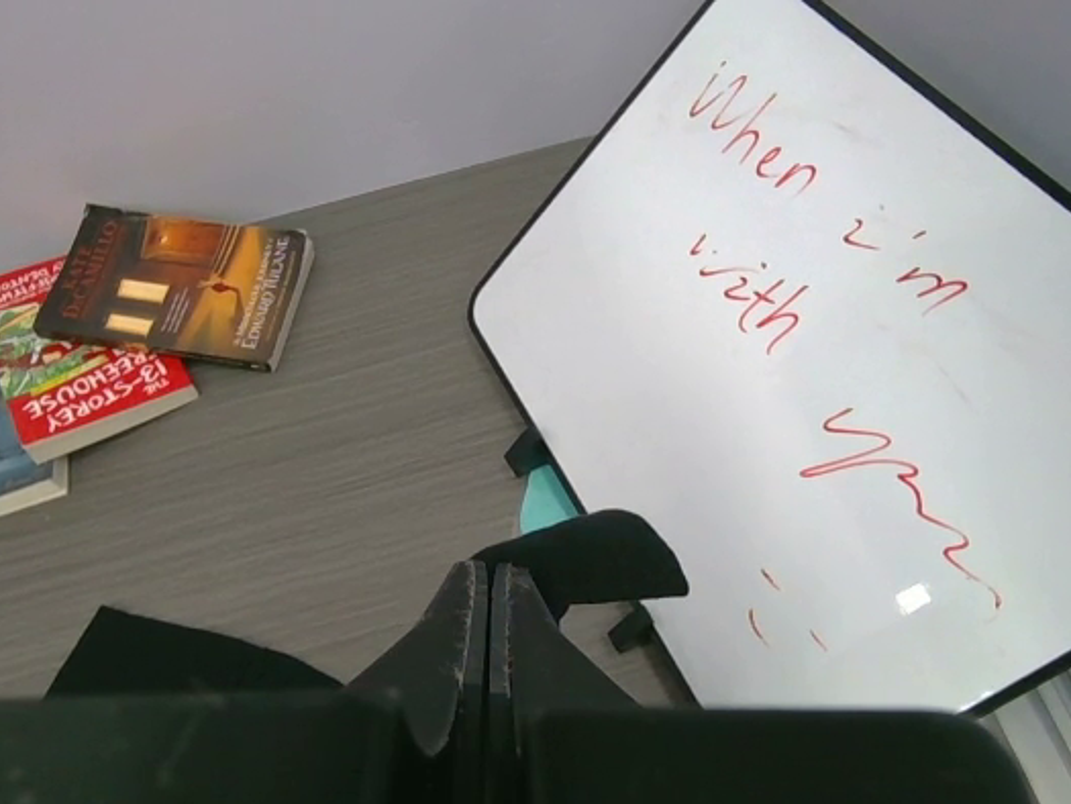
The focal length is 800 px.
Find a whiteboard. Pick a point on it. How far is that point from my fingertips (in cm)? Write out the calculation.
Where the fingertips would meet: at (491, 585), depth ≈ 14.9 cm
Whiteboard: at (796, 327), depth ≈ 43.0 cm
Forward = object depth − fingertip depth = 43.0 − 14.9 = 28.1 cm
Right of the fingertips ≈ 15.9 cm
Down from the fingertips ≈ -10.5 cm
Total distance = √(forward² + right² + down²) = √(28.1² + 15.9² + (-10.5)²) = 34.0 cm
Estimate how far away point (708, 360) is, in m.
0.463
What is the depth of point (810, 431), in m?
0.419
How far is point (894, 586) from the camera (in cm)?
38.4
